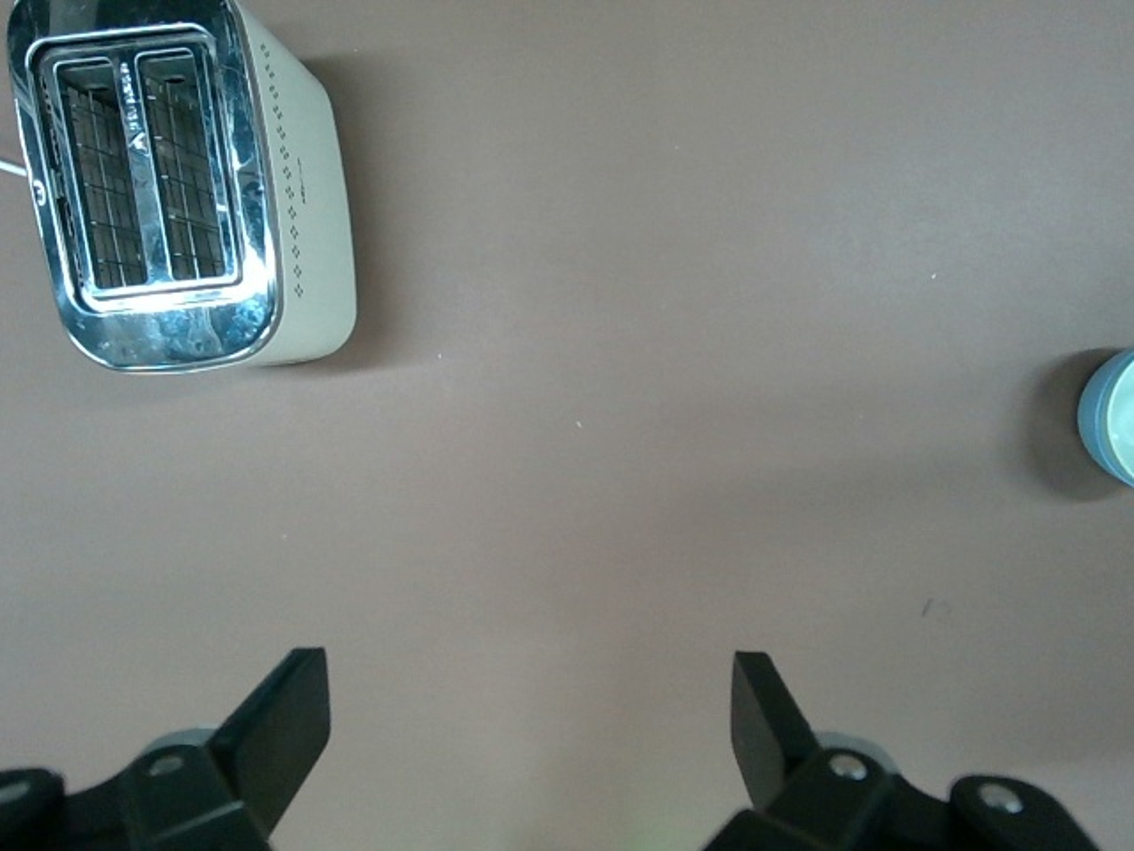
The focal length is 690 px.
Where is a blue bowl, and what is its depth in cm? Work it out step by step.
Pixel: (1108, 394)
Edges: (1105, 362), (1105, 470)
Size in pixels = 470 − 362 = 108 px
Physical size ≈ 9.1 cm
Depth = focal length × physical size / size in pixels = 690 × 9.1 / 108 = 58.1 cm
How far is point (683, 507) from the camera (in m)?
0.632
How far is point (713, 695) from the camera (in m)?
0.654
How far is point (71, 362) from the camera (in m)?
0.627
